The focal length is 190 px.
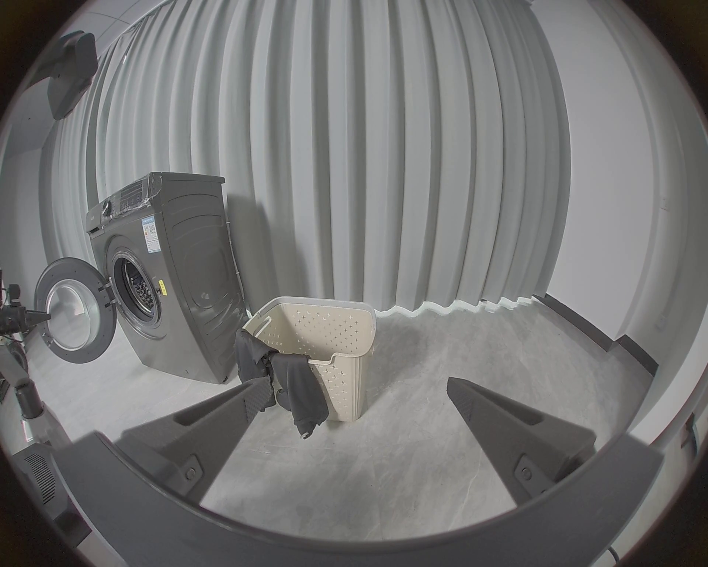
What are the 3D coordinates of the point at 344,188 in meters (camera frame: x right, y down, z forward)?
(-0.049, -0.471, 0.897)

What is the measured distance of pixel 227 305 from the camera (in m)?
0.776

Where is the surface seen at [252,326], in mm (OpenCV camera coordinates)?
(-318, 138, 547)

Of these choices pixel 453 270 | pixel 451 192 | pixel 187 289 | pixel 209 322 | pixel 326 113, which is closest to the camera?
pixel 187 289

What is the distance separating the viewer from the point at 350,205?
0.923 m

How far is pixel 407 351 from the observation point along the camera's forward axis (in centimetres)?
90.2

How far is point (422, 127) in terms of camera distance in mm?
780

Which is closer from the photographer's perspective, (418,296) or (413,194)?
(413,194)

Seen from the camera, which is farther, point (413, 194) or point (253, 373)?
point (413, 194)

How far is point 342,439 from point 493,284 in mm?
1294

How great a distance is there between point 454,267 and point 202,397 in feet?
4.824

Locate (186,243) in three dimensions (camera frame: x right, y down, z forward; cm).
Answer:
(-57.7, -13.5, 52.5)

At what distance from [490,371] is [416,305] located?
589mm

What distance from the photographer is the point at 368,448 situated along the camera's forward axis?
486 mm

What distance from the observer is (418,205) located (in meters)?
0.959

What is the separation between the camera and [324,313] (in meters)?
0.685

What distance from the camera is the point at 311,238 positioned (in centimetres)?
100.1

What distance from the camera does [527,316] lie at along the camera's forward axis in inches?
42.98

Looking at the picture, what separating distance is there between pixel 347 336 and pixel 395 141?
93.4 cm

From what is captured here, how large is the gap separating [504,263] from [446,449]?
3.780ft

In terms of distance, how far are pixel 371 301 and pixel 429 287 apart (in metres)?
0.393

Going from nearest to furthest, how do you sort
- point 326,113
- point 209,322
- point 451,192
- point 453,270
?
point 209,322 < point 326,113 < point 451,192 < point 453,270

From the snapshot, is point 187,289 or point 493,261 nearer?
point 187,289
